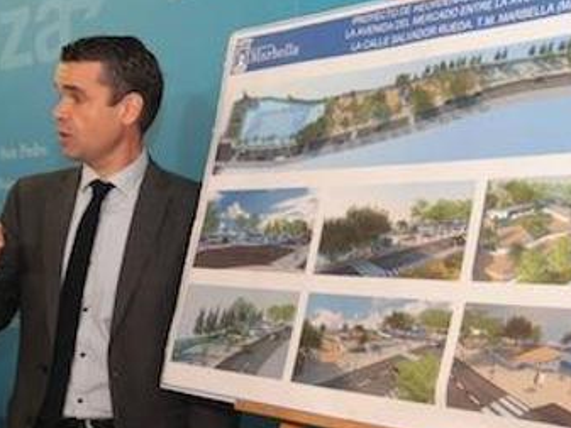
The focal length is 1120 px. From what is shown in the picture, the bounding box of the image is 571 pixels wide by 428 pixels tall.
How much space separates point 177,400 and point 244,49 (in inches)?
28.6

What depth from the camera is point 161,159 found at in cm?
291

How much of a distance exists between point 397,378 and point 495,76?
50cm

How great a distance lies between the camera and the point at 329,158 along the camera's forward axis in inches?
80.0

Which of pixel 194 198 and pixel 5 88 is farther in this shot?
pixel 5 88

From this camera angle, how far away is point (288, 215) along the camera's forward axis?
2.07 metres

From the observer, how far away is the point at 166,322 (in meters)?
2.28

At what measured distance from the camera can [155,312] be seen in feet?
7.43

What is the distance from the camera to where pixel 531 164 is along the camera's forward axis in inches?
68.7

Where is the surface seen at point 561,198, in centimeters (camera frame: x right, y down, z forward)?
(40, -2, 170)

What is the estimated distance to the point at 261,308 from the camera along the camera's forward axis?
2057mm

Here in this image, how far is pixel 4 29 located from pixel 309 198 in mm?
1754

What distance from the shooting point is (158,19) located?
2.94 metres

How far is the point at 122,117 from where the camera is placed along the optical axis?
235 cm

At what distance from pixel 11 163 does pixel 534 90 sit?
6.84 ft

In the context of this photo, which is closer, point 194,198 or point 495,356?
point 495,356

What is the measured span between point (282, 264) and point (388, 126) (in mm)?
322

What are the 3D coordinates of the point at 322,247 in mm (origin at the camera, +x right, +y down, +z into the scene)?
(64, 60, 1996)

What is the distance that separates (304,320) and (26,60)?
5.68ft

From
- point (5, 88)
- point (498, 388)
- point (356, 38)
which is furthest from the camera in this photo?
point (5, 88)

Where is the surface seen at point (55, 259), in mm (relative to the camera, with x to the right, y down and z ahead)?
(-491, 98, 2345)

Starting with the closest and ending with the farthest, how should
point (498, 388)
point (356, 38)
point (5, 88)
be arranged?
point (498, 388) → point (356, 38) → point (5, 88)

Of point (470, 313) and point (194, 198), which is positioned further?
point (194, 198)
